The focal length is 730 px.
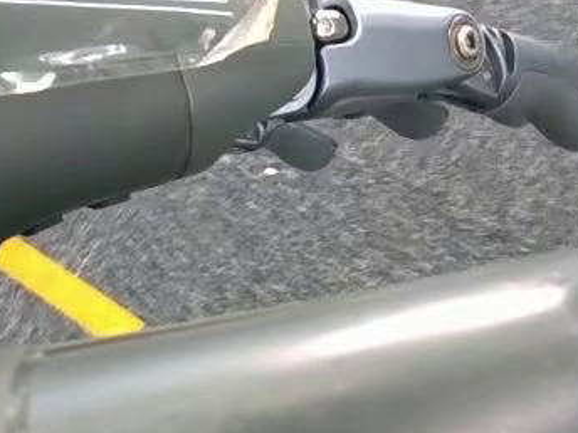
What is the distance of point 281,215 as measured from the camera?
0.75m

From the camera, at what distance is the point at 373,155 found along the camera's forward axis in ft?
2.36

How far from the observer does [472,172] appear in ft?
2.19

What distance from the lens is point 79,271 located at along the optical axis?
2.752 feet

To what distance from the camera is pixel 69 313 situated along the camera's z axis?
0.83 metres

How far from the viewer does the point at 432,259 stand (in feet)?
2.16

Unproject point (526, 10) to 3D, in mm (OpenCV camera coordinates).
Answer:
(231, -200, 696)

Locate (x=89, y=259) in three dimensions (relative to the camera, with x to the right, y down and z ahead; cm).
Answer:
(-21.0, 4.9, 83.7)

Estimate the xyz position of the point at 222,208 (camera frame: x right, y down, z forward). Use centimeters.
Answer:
(-6.4, -0.6, 78.0)

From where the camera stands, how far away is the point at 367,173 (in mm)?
716

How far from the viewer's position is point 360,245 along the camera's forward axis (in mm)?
696

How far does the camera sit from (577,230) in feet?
1.99
